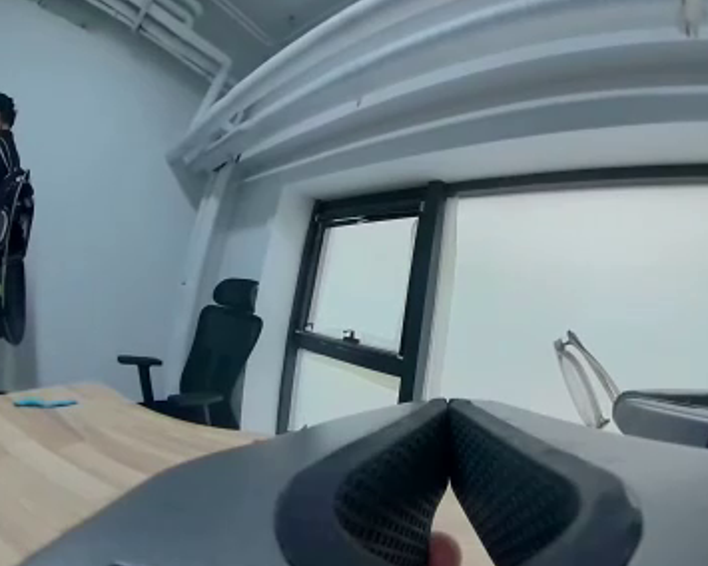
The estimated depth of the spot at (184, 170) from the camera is 2.4 meters.
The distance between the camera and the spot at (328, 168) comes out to 1.6 meters.
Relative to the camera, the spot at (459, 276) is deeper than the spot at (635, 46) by 0.8 meters.
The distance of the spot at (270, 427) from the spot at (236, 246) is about 1.2 meters.
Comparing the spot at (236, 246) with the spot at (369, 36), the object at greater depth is the spot at (236, 246).
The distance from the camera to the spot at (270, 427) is 1.9 meters.
